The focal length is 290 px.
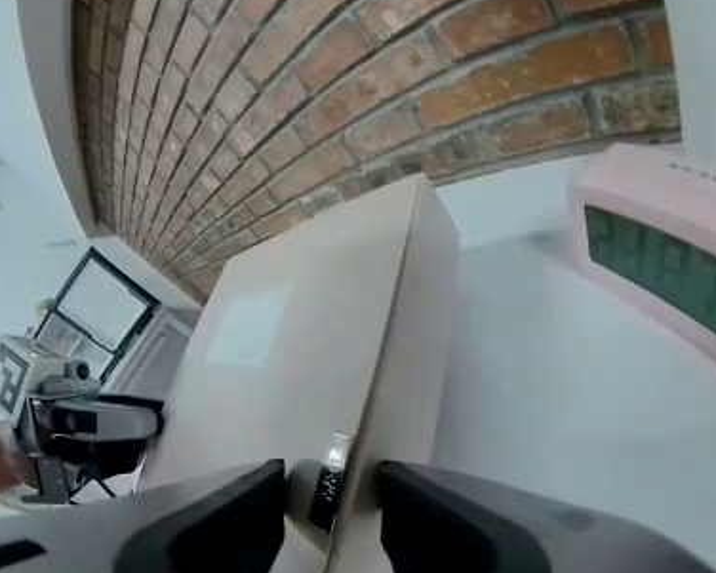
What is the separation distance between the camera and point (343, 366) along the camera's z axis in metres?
0.118

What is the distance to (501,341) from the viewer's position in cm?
19.3

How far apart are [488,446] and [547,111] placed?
1.068ft

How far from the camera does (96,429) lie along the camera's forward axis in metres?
0.161

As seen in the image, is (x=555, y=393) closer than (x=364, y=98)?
Yes

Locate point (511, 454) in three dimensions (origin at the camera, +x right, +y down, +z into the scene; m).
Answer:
(0.090, 0.092, 0.139)

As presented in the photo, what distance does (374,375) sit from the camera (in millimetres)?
111

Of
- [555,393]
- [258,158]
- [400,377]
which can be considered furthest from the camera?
[258,158]

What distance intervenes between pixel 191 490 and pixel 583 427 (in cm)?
18.6

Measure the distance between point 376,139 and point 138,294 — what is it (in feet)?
4.966

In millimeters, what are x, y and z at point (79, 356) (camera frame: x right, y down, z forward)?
(-1670, 375, 1241)

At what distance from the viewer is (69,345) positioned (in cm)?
121.0

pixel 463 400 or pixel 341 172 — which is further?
pixel 341 172

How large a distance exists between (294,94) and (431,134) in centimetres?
20.5

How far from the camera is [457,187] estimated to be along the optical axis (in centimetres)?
37.3

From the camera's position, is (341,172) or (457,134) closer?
(457,134)

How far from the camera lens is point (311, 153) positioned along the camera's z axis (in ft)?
1.511

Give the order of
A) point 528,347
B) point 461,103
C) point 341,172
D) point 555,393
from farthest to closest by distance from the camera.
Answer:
point 341,172
point 461,103
point 528,347
point 555,393

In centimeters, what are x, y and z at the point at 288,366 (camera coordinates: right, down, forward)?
(-3.4, 3.8, 13.3)

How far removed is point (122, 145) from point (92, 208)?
1.094 m

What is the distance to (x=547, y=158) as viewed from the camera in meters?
0.298

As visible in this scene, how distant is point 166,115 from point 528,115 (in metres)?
0.673

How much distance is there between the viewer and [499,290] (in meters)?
0.224
